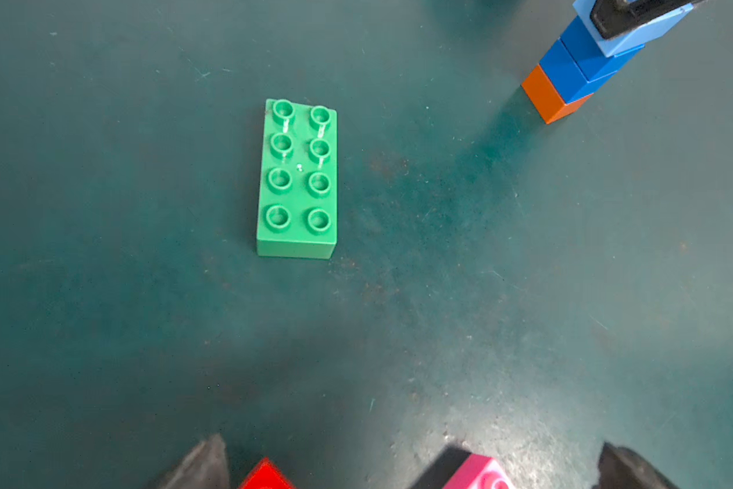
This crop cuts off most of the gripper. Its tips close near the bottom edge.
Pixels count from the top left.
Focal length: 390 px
With respect to the gripper, is the long green brick at (296, 224) located on the left or on the right?
A) left
B) right

A

how about the long green brick at (296, 224), up or down from the gripper axis in the gripper cam?
A) up
B) down

A

distance left right from fingers to the blue block at (594, 64)?
A) left 0.100 m
B) right 0.100 m

B

Is the gripper going to be short of the blue block at (594, 64) even after moving 0.1 m in the direction it points?
A) Yes
B) No

A

How far should the end effector advance along its axis to be level with the long green brick at (296, 224)?
A) 0.166 m
B) 0.084 m

B

